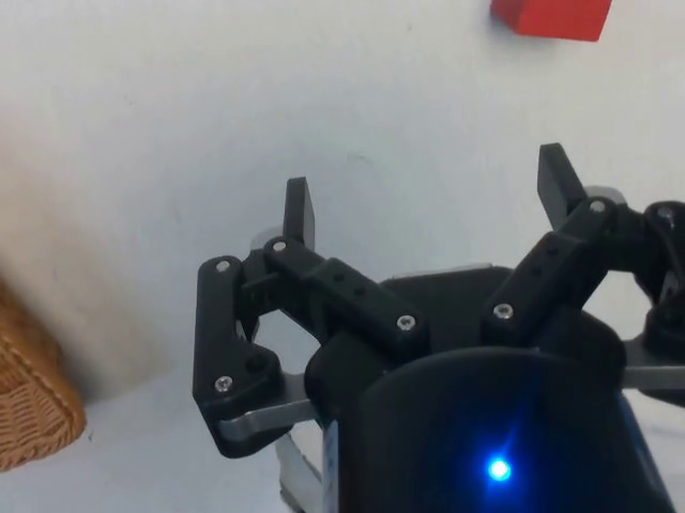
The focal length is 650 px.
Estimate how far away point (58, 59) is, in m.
0.38
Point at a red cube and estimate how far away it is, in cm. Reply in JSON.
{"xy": [553, 17], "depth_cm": 35.5}
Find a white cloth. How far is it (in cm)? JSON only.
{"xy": [194, 107], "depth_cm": 40.8}
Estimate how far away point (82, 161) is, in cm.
41.9
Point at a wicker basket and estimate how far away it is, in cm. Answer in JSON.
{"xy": [32, 401], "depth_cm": 49.8}
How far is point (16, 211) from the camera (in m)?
0.43
